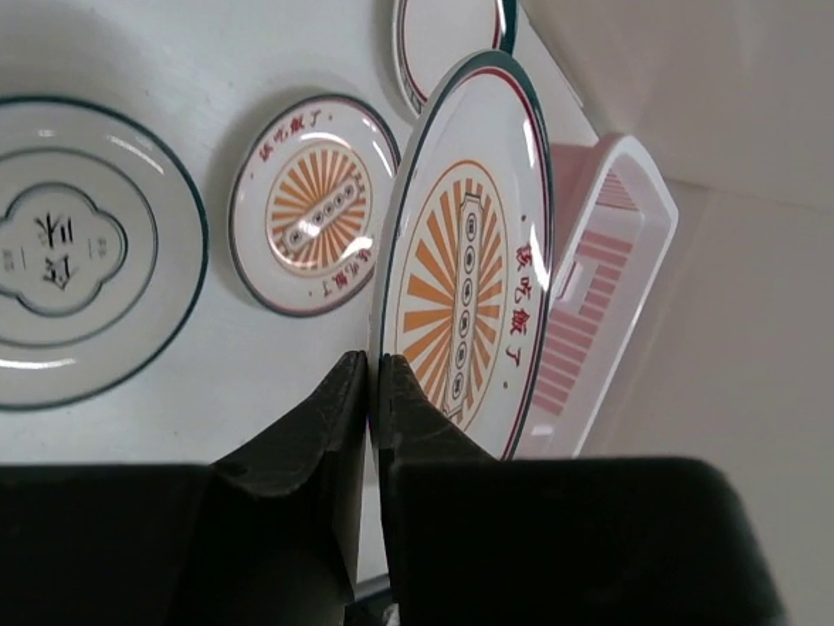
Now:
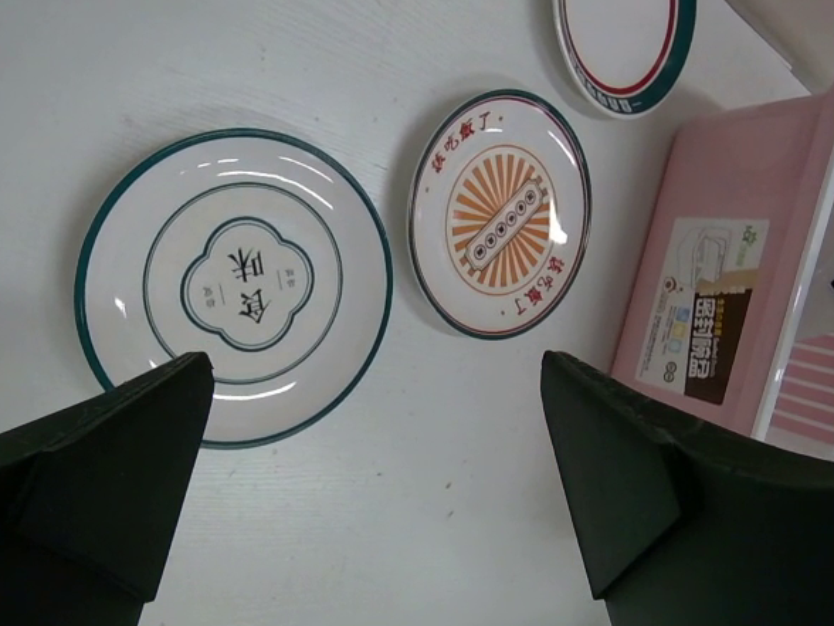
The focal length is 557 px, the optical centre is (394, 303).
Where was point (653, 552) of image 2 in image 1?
on the gripper
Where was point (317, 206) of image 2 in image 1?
[138, 181]
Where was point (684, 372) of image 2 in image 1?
hidden
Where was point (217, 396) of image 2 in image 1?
[9, 360]
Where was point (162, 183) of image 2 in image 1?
out of view
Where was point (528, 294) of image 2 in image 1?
[335, 278]
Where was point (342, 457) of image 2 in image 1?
[140, 418]
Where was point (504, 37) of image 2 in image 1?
[344, 41]
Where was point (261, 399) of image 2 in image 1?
[59, 363]
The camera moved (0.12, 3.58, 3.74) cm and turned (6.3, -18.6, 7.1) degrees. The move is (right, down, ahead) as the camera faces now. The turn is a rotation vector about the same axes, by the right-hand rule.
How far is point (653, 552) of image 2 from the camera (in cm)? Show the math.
In image 1: it moves with the camera, so can't triangulate
Depth by eye ≈ 8.7 cm
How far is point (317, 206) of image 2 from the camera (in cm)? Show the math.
In image 1: (138, 181)
Lens distortion: small
With the camera's turn undone = (138, 181) rotated by (-6.3, 18.6, -7.1) degrees = (329, 271)
Parallax in y = 271 − 206 = 65 px
Pixels from centre = 271 − 303 = -32 px
Depth = (focal length × move down − pixels from centre × move ahead) ÷ parallax = (557 × 3.58 − (-32) × 3.74) ÷ 65 = (1994.06 − (-119.68)) ÷ 65 = 2113.74 ÷ 65 = 32.5 cm
